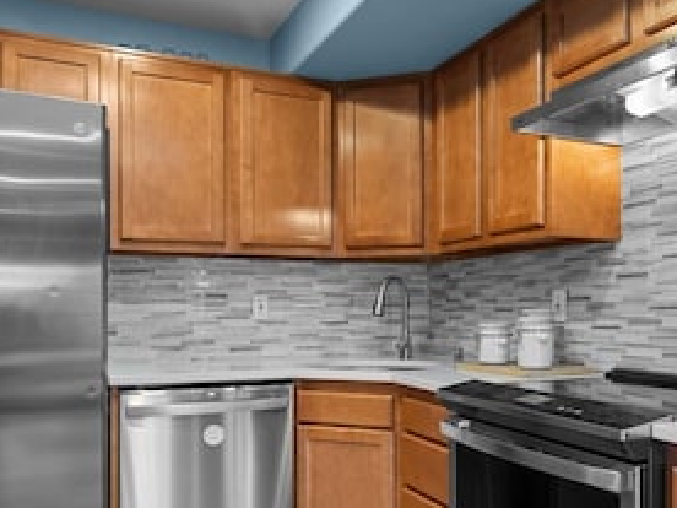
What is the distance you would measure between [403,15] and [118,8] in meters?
1.38

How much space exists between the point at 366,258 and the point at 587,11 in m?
1.51

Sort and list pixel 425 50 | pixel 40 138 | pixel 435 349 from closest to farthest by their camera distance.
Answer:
pixel 40 138 → pixel 425 50 → pixel 435 349

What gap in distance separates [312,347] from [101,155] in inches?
57.7

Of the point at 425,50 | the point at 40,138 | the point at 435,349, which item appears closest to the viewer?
the point at 40,138

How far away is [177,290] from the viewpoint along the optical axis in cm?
338

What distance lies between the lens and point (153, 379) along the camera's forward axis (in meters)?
2.64

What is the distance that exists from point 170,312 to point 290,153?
89 cm

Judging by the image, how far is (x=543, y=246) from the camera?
2.75 meters

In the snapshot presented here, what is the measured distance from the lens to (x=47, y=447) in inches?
92.4

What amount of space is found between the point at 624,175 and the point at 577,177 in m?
0.16

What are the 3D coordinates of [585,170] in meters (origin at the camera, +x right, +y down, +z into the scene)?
(0.86, -0.28, 2.45)

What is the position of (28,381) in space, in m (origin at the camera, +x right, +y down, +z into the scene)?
(-0.93, 0.40, 2.34)

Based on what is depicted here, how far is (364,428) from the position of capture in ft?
8.83

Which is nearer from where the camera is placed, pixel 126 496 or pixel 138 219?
pixel 126 496

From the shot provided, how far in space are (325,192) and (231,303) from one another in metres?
0.67

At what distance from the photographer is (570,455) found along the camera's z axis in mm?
1600

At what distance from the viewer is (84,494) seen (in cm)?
238

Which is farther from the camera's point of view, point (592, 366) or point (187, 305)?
point (187, 305)

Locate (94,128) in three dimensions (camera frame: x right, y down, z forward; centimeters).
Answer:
(-75, -39, 247)

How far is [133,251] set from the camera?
3.11 metres

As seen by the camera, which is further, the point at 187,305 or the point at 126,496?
the point at 187,305

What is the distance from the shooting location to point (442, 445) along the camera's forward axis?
2.34 metres
